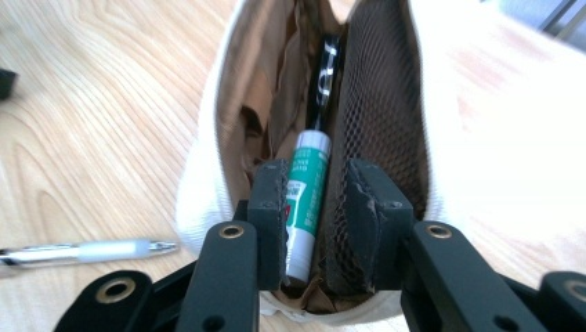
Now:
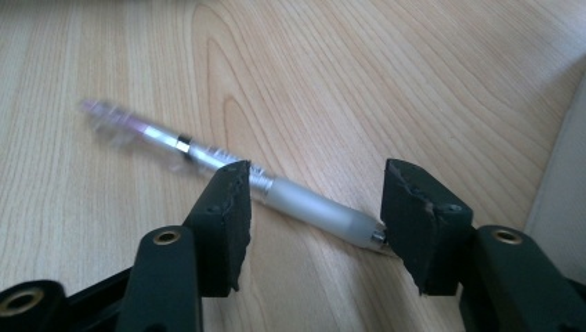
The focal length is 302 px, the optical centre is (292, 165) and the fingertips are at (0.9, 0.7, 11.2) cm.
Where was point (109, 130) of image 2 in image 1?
out of view
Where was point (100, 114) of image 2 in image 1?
out of view
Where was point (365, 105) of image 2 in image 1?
[148, 167]
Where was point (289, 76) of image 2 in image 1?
[89, 159]
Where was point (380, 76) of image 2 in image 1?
[158, 140]
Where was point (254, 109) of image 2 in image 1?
[64, 196]
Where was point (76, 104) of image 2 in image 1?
out of view
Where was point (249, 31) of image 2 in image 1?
[50, 128]
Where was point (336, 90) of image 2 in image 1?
[126, 161]
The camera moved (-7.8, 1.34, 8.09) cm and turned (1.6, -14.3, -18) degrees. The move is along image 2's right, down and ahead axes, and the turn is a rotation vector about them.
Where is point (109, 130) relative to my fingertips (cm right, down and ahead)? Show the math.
In image 1: out of view, so can't triangulate
Depth ≈ 13.5 cm
Right of the camera = (x − centre x) × depth / focal length = (109 − 292) × 13.5 / 302 = -8.2 cm
Down from the camera = (y − centre y) × depth / focal length = (130 − 165) × 13.5 / 302 = -1.6 cm
Offset = (right, down, depth) − fingertips = (-8.2, -1.6, 13.5) − (0.9, 0.7, 11.2) = (-9.1, -2.3, 2.3) cm
Between the fingers? no
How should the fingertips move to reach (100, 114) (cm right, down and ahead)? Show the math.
In image 1: out of view, so can't triangulate
Depth ≈ 14.1 cm
Right of the camera = (x − centre x) × depth / focal length = (100 − 292) × 14.1 / 302 = -9.0 cm
Down from the camera = (y − centre y) × depth / focal length = (114 − 165) × 14.1 / 302 = -2.4 cm
Offset = (right, down, depth) − fingertips = (-9.0, -2.4, 14.1) − (0.9, 0.7, 11.2) = (-9.9, -3.1, 2.9) cm
Between the fingers? no
